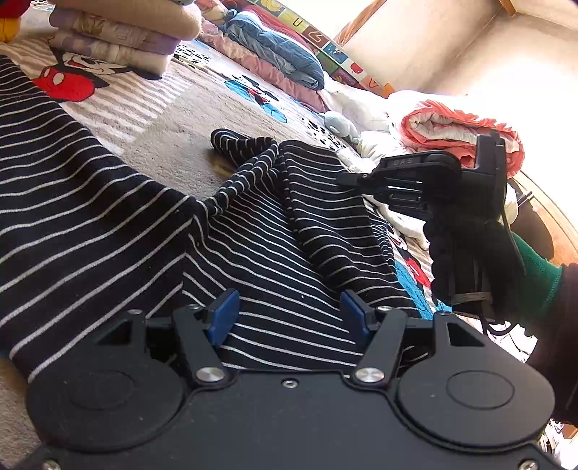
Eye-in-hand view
Prompt: So how far away from us is the cartoon-mouse blanket seen at column 169, row 141 in this picture?
Response: Its depth is about 8.8 in.

Prompt: Let me know the depth of the point at column 386, row 109.
Response: The camera is 47.2 in from the point at column 386, row 109.

Prompt: The point at column 221, row 402 — depth?
Response: I'd estimate 2.0 in.

Prompt: Tell me the distance from the camera to the point at column 416, row 274.
Response: Around 17.6 in.

Prompt: What is the depth value of the point at column 97, row 152?
Response: About 5.1 in.

Prompt: Answer this for the image: the point at column 125, row 279 closer to the camera than the point at column 479, row 53?
Response: Yes

Prompt: Is the point at column 318, row 15 nearer than 100 in to the camera or not?
Response: Yes

